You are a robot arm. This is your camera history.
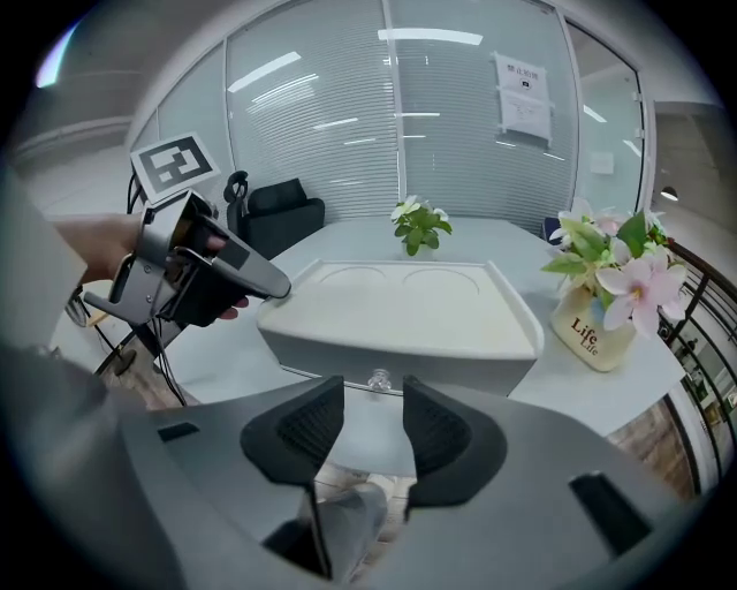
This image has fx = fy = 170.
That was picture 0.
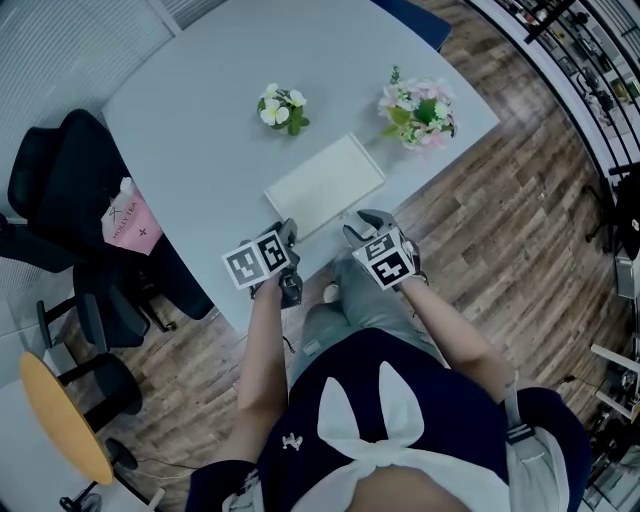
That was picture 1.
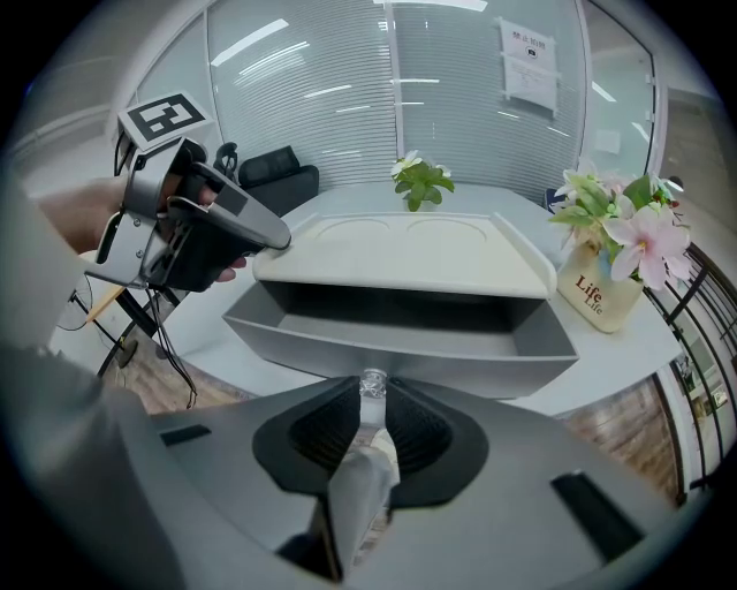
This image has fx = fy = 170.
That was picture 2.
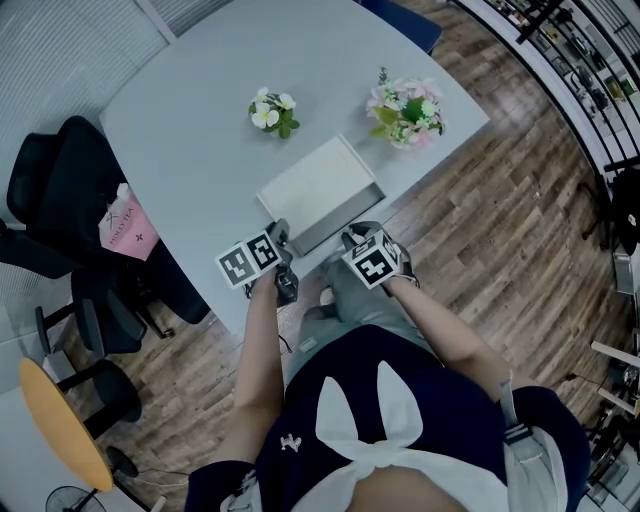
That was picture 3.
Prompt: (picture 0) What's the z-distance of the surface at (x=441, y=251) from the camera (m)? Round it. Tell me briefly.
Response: It's about 0.44 meters away.

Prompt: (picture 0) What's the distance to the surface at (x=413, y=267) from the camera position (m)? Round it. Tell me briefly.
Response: Estimated at 0.22 meters.

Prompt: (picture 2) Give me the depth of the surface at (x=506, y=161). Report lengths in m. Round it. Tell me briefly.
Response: It's about 0.66 meters away.

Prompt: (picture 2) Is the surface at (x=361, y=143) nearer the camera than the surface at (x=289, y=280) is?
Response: No.

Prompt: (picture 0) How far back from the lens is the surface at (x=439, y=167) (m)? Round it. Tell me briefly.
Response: Depth: 0.76 meters.

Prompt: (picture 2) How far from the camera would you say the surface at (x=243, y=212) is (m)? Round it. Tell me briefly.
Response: Roughly 0.11 meters from the viewpoint.

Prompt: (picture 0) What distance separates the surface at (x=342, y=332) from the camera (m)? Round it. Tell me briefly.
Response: 0.14 meters, roughly.

